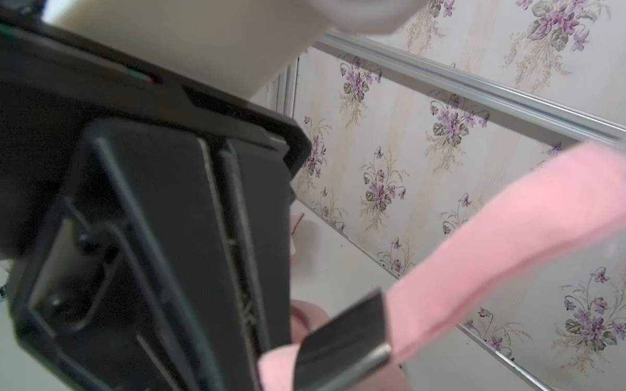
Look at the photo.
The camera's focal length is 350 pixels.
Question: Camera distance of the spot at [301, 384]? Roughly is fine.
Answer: The depth is 7 centimetres.

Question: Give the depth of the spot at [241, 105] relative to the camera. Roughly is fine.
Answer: Somewhere near 11 centimetres.

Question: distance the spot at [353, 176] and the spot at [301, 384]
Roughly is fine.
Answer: I get 75 centimetres.

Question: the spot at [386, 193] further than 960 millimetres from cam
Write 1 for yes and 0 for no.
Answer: 0

